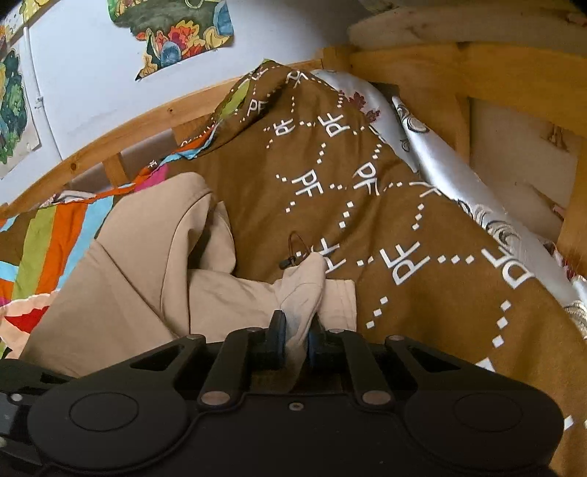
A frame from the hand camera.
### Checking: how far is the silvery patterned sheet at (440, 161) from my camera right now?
215 mm

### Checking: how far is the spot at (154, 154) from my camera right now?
506 mm

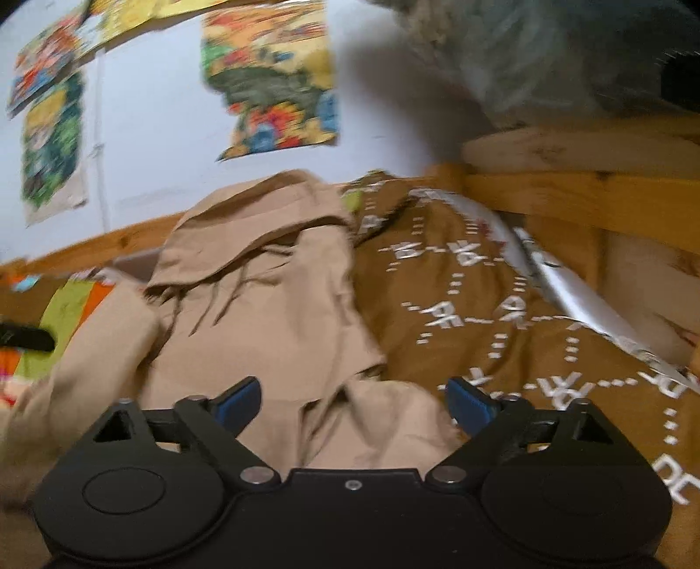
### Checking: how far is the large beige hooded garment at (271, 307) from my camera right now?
345 mm

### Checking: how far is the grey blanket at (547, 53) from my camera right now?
193 mm

